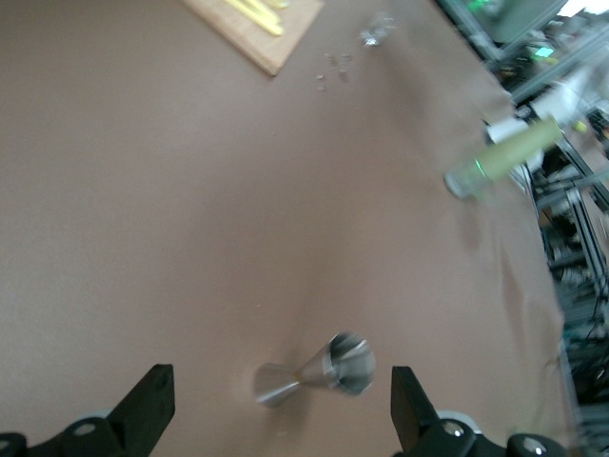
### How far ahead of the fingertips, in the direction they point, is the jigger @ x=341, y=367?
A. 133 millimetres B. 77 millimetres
A

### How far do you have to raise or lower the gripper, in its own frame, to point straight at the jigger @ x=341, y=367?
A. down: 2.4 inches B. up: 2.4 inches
A

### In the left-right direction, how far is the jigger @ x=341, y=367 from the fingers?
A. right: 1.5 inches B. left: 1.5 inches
A

